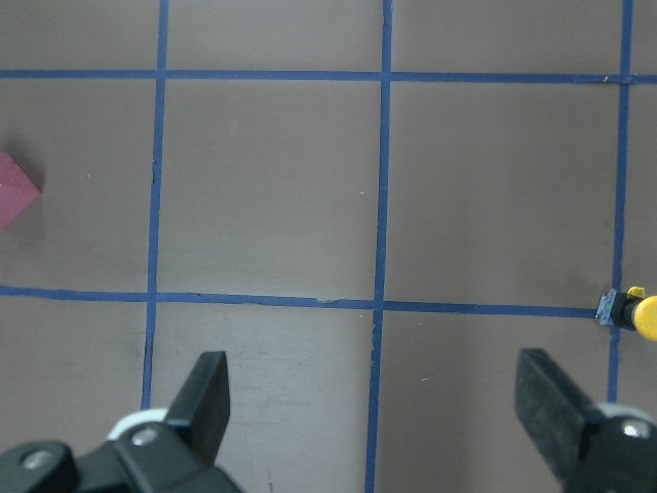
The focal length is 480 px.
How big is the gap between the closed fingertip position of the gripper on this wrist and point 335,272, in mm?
336

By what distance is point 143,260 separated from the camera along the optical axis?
504 millimetres

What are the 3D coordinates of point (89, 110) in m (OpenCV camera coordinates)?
(-0.262, -0.143, 0.508)

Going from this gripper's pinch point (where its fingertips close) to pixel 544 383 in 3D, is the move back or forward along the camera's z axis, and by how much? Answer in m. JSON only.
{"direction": "back", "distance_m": 0.035}

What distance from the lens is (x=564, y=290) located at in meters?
0.484

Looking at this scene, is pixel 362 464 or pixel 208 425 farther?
pixel 362 464

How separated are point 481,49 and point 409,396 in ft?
1.188

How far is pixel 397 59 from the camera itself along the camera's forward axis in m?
0.493

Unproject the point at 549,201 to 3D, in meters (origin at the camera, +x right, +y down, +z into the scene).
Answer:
(0.215, -0.044, 0.485)

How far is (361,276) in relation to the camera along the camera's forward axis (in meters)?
0.493

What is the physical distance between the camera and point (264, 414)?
497 mm

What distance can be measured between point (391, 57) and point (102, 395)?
46.5cm

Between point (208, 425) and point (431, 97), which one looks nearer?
point (208, 425)

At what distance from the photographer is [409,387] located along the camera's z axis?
1.608ft

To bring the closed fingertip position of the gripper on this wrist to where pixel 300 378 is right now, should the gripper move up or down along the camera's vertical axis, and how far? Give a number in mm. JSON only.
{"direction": "down", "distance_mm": 99}

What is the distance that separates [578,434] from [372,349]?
39.1cm

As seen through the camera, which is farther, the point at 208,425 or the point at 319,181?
the point at 319,181

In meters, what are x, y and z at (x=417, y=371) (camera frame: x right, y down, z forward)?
(0.082, 0.129, 0.490)

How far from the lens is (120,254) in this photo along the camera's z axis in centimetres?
50.5

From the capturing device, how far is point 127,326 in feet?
1.655

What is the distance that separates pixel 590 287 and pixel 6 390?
619 mm

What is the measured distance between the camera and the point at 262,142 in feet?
1.637

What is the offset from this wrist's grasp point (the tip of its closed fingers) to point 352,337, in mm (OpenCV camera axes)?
(5, 56, 334)

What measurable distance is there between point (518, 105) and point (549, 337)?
0.237 m

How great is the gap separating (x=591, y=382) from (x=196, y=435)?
0.478 metres
